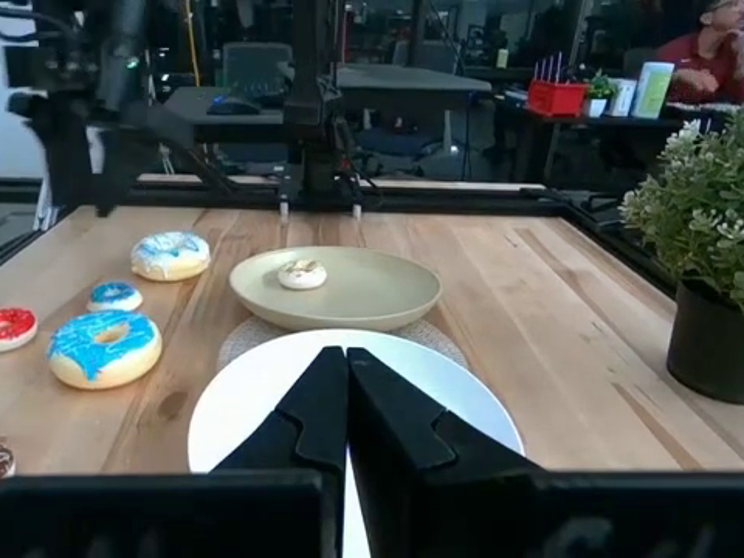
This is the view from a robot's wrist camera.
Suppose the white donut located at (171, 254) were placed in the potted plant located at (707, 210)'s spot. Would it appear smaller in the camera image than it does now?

no

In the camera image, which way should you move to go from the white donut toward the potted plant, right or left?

right

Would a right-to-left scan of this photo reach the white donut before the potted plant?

no

